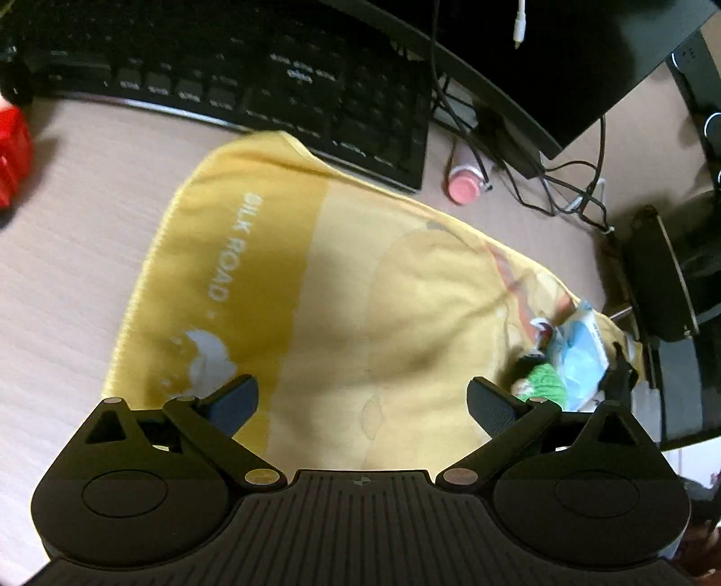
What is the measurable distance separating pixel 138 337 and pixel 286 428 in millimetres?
81

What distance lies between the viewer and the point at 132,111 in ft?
0.503

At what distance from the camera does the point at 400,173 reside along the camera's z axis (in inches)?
9.33

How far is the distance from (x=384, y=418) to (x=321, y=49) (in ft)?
0.831

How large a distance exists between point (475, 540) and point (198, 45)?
263 mm

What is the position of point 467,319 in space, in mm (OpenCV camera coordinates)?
(78, 14, 242)

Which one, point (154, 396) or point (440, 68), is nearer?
point (154, 396)

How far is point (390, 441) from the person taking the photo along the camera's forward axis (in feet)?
0.581

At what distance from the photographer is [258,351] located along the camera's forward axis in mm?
157

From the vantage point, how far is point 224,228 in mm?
168

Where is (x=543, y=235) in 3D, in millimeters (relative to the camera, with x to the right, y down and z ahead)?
(231, -83, 383)

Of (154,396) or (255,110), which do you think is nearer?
(154,396)

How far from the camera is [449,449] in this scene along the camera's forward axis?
0.195 m

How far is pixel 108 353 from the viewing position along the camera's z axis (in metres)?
0.118

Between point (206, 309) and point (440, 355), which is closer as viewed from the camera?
point (206, 309)

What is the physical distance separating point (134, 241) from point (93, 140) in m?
0.080

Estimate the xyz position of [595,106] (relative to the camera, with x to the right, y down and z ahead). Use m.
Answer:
(0.201, -0.166, 0.203)

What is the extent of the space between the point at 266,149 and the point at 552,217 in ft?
1.362

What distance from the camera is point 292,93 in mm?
190

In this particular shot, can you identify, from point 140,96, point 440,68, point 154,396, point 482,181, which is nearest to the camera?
point 154,396

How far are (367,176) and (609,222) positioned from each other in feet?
1.795

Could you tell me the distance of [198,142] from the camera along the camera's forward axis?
173 mm

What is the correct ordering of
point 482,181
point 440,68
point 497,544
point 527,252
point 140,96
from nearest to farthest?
1. point 497,544
2. point 140,96
3. point 440,68
4. point 482,181
5. point 527,252
